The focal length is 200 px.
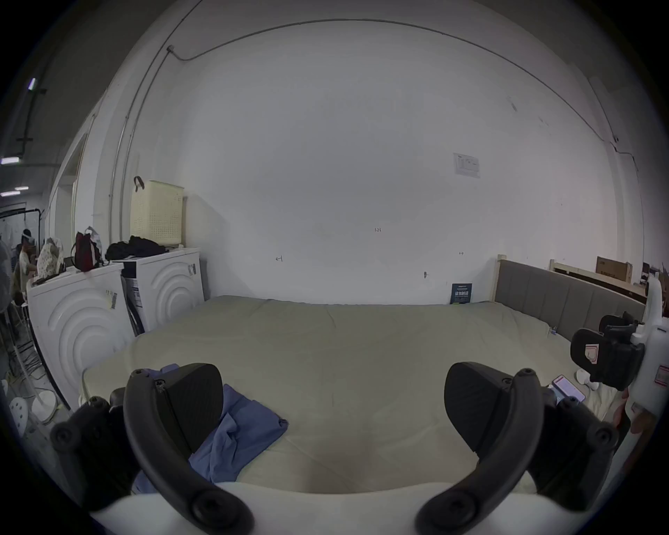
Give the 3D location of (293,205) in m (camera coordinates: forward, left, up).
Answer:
(1.251, 0.271, 0.417)

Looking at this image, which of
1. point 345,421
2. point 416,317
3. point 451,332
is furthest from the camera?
point 416,317

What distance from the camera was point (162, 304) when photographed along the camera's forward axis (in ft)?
2.806

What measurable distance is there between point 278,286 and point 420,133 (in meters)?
1.475

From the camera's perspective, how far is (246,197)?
1265 mm

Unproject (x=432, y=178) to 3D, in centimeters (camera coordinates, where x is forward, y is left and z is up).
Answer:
(114.1, -66.2, 60.2)

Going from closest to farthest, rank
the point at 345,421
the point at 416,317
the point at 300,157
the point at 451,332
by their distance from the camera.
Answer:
the point at 345,421 < the point at 451,332 < the point at 416,317 < the point at 300,157

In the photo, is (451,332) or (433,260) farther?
(433,260)

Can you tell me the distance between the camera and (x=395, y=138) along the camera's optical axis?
111.3 cm

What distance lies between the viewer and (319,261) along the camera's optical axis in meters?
1.297

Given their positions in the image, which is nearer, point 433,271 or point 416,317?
point 416,317

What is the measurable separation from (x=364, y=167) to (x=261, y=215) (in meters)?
0.762

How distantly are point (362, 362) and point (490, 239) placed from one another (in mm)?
1303

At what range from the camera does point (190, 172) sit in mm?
1262

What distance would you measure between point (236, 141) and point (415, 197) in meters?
1.382

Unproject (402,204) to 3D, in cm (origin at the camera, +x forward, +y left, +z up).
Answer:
(119.3, -44.3, 41.1)

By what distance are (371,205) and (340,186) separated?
23.5cm

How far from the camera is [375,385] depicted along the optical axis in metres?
0.515

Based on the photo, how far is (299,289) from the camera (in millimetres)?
1338

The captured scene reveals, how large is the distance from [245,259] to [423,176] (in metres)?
1.366

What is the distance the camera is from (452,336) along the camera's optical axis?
0.754 metres

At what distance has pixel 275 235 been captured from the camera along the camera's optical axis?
1293 mm
